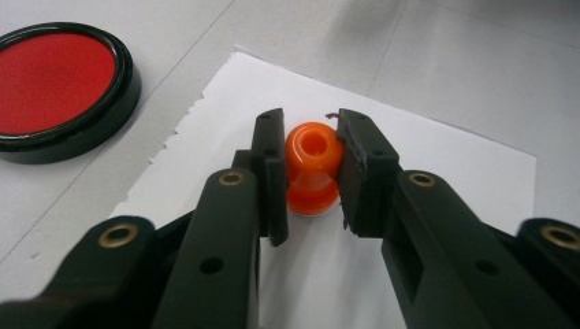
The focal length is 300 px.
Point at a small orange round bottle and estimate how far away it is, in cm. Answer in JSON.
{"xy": [315, 147], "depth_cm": 10.1}
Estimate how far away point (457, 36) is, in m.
0.17
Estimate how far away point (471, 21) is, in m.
0.17
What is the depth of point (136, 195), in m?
0.11
